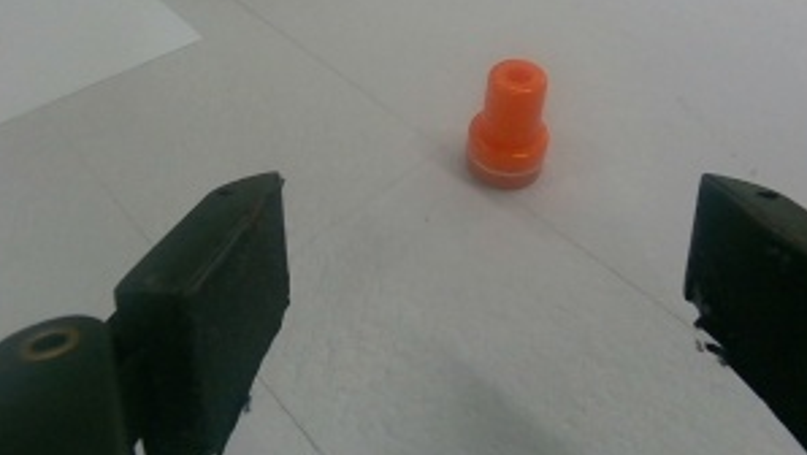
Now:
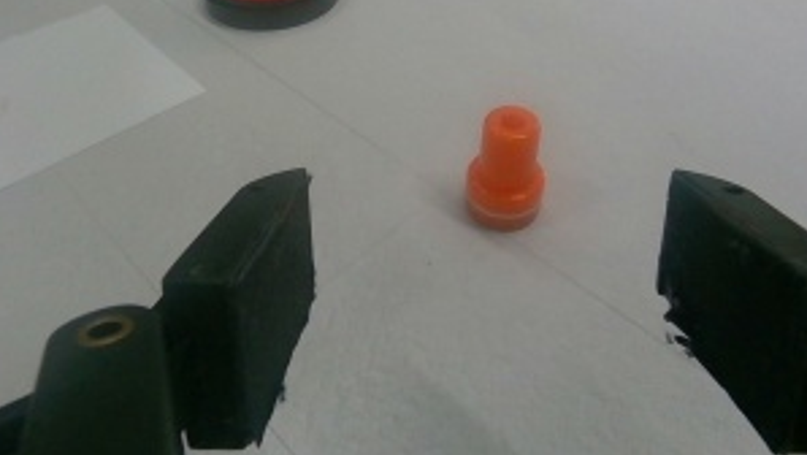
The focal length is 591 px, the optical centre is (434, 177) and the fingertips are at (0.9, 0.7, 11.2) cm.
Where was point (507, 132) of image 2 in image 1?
[513, 86]
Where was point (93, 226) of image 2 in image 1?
[82, 170]
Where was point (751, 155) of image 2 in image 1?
[760, 125]
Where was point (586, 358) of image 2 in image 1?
[584, 320]
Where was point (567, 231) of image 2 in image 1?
[569, 192]
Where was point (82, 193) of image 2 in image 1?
[72, 137]
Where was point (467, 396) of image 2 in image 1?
[461, 353]
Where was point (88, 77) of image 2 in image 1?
[80, 20]
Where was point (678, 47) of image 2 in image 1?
[690, 13]
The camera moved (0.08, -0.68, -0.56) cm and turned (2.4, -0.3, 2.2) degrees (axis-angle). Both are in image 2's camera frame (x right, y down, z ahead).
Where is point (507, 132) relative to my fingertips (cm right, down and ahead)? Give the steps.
Match in image 1: (513, 86)
Lens distortion: small
Corrected for the turn = (513, 86) rotated by (-2.4, 0.3, -2.2) degrees = (513, 108)
Parallax in y = 108 − 132 = -24 px
Pixels from centre = 108 − 177 = -69 px
Depth = (focal length × move down − pixels from centre × move ahead) / parallax = (591 × (-0.68) − (-69) × (-0.56)) / (-24) = (-401.88 − 38.64) / (-24) = -440.52 / (-24) = 18.4 cm
Right of the camera = (x − centre x) × depth / focal length = (507 − 434) × 18.4 / 591 = 2.3 cm
Down from the camera = (y − centre y) × depth / focal length = (132 − 177) × 18.4 / 591 = -1.4 cm
From the fingertips = (right, down, depth) − fingertips = (2.3, -1.4, 18.4) − (0.9, 0.7, 11.2) = (1.4, -2.1, 7.2) cm
Between the fingers? no
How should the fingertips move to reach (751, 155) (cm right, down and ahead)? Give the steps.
Match in image 1: (760, 125)
Lens distortion: small
Corrected for the turn = (760, 125) rotated by (-2.4, 0.3, -2.2) degrees = (761, 137)
Parallax in y = 137 − 155 = -18 px
Pixels from centre = 137 − 177 = -40 px
Depth = (focal length × move down − pixels from centre × move ahead) / parallax = (591 × (-0.68) − (-40) × (-0.56)) / (-18) = (-401.88 − 22.4) / (-18) = -424.28 / (-18) = 23.6 cm
Right of the camera = (x − centre x) × depth / focal length = (751 − 434) × 23.6 / 591 = 12.7 cm
Down from the camera = (y − centre y) × depth / focal length = (155 − 177) × 23.6 / 591 = -0.9 cm
From the fingertips = (right, down, depth) − fingertips = (12.7, -0.9, 23.6) − (0.9, 0.7, 11.2) = (11.8, -1.6, 12.4) cm
Between the fingers? no
